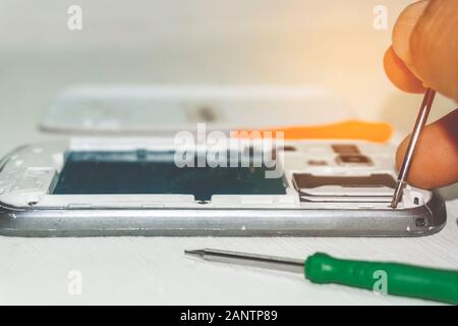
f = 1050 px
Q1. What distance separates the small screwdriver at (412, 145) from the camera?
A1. 31.6 centimetres.

